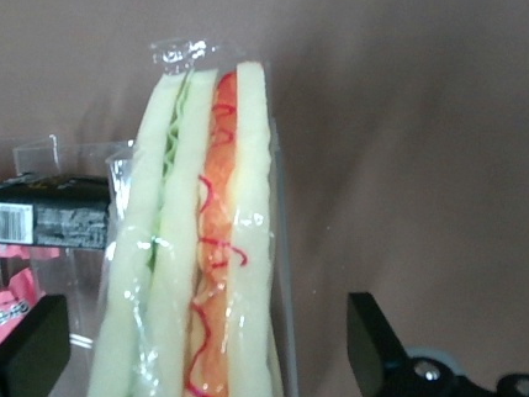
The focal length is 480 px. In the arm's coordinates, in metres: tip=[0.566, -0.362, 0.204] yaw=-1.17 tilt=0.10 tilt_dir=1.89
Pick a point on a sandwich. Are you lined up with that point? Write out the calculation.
Sandwich: pixel (211, 295)
Where the gripper would land: (212, 298)
Error right in the image ≈ 0.002 m
Error up in the image ≈ 0.007 m
Image right, in the arm's axes = (cos(yaw), sin(yaw)) = (cos(-1.17), sin(-1.17)) = (0.390, -0.921)
Image up, in the arm's axes = (-sin(yaw), cos(yaw)) = (0.921, 0.390)
Move = error right × image right + error up × image up = 0.002 × (0.390, -0.921) + 0.007 × (0.921, 0.390) = (0.007, 0.001) m
New position = tip + move = (0.566, -0.362) + (0.007, 0.001) = (0.573, -0.361) m
Distance to move = √(0.007² + 0.001²) = 0.007 m
Lined up (within 0.02 m)? 0.007 < 0.02, so yes
